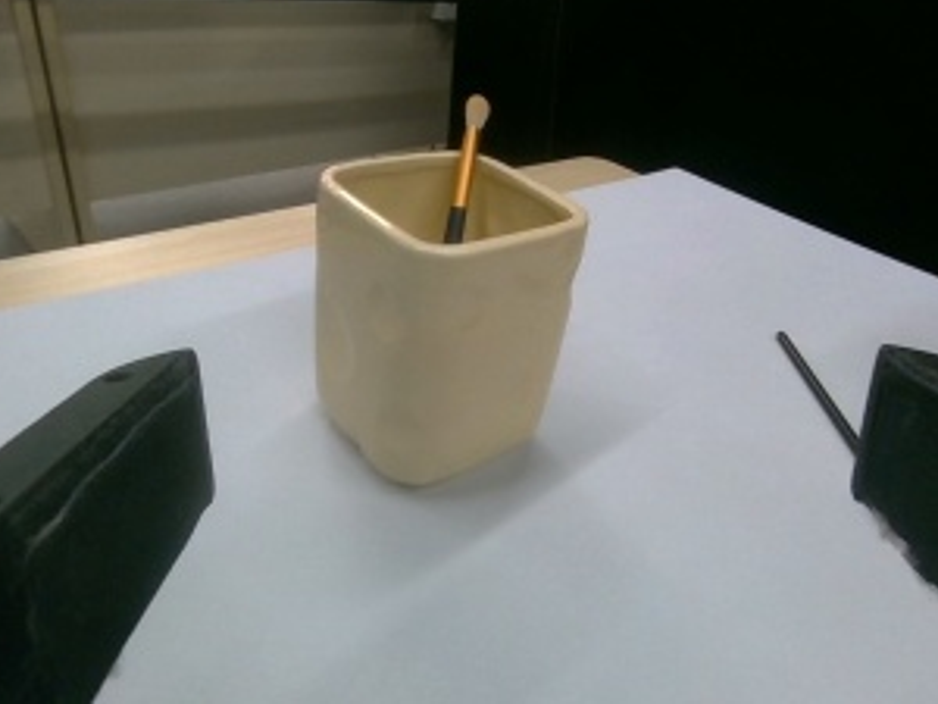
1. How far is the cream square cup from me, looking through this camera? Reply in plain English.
Relative to the camera, the cream square cup sits at a depth of 22.2 cm.
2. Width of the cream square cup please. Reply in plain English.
The span of the cream square cup from edge to edge is 9.8 cm.
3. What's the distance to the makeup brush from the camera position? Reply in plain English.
From where the picture was taken, the makeup brush is about 28.7 cm away.
